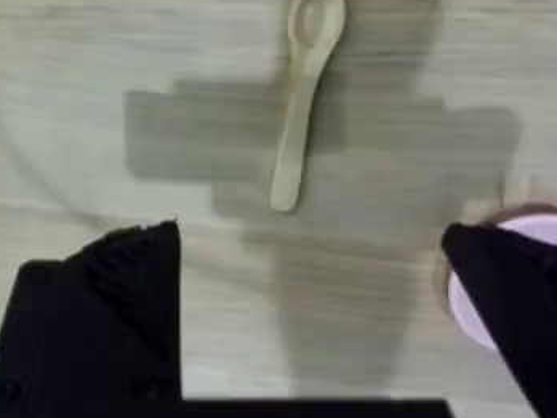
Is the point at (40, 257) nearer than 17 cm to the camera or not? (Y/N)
N.

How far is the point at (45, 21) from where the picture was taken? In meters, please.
0.266 m.

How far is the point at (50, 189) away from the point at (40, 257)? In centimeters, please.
4.2 cm.

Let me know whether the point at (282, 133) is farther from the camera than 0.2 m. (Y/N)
Y.

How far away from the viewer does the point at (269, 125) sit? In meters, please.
0.291 m.

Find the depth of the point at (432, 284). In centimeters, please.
32.7 cm.

